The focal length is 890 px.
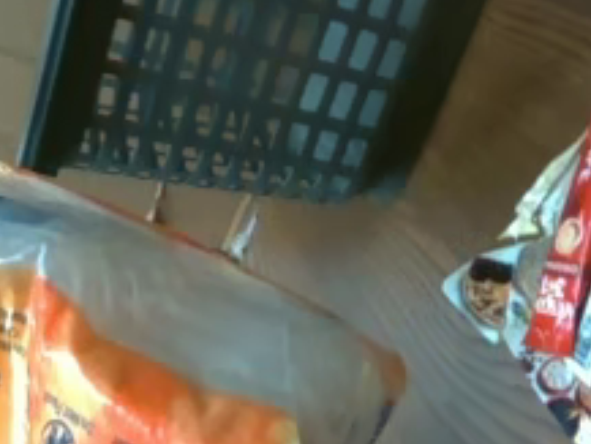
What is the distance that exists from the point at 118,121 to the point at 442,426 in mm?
284

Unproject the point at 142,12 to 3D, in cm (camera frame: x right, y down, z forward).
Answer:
(-9.9, -13.3, 56.3)

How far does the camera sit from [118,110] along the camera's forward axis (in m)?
0.58

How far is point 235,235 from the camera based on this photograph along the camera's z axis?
3.451 ft

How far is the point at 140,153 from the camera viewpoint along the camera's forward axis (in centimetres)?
59.9

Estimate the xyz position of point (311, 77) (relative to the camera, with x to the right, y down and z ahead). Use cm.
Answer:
(0.8, -9.7, 61.5)

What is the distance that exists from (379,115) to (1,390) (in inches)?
22.25

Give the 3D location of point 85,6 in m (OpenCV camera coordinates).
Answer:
(-0.130, -0.132, 0.539)

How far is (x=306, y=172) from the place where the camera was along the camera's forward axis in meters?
0.64

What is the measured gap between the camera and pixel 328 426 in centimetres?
7.9

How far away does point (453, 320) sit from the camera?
559mm

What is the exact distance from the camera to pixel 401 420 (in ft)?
1.91

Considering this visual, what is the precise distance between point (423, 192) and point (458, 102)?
0.07 meters

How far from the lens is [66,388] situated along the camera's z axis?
8.2cm

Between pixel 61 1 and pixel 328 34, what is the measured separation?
0.18 meters

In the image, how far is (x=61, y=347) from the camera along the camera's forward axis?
0.08m

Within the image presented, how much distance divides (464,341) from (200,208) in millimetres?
537
